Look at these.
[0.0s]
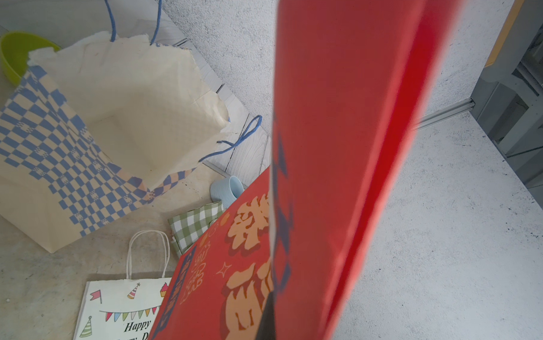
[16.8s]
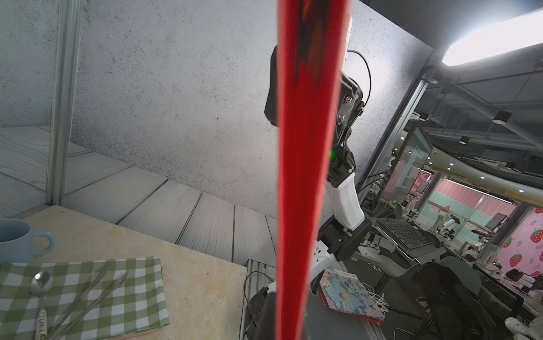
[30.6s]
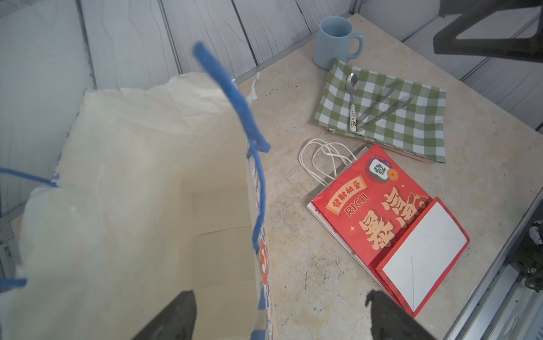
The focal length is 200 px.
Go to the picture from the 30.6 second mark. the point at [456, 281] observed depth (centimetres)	36.8
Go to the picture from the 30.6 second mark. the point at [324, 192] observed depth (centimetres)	41.0
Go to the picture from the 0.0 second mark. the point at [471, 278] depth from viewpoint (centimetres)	54.7
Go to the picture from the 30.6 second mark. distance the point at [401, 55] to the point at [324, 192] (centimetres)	52.5
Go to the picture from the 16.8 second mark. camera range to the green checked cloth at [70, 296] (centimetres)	45.4
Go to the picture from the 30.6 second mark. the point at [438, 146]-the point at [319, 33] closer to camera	point at [438, 146]
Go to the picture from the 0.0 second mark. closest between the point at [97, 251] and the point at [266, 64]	point at [97, 251]
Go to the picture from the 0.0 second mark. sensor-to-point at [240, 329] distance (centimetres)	9.3
